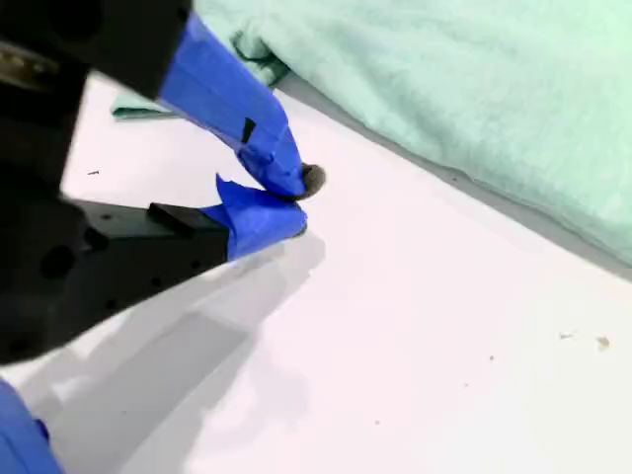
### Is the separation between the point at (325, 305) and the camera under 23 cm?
Yes

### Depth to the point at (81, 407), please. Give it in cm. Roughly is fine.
~11 cm

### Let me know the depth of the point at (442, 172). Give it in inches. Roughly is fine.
~4 in

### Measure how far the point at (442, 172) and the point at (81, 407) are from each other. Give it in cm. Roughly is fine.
~12 cm

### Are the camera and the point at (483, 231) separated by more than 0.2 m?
No

